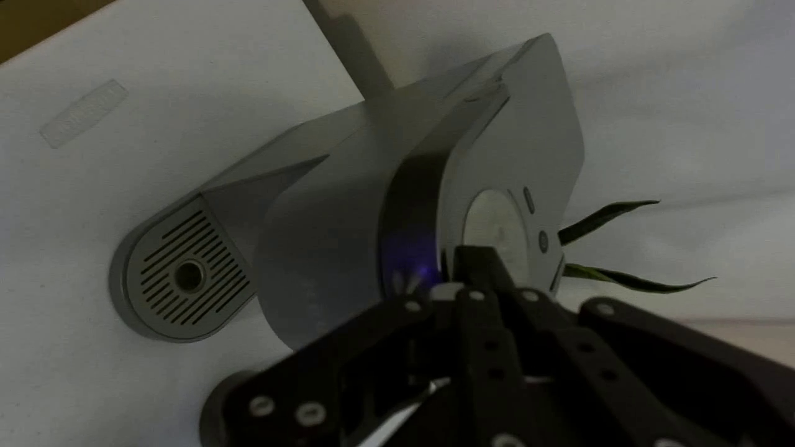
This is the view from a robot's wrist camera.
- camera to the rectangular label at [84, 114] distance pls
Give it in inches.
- I'd say 14 in.
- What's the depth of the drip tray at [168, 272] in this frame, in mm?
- It's about 373 mm away.
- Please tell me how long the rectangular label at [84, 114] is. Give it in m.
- I'd say 0.07 m.
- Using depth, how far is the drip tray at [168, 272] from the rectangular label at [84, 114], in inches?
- Roughly 5 in.
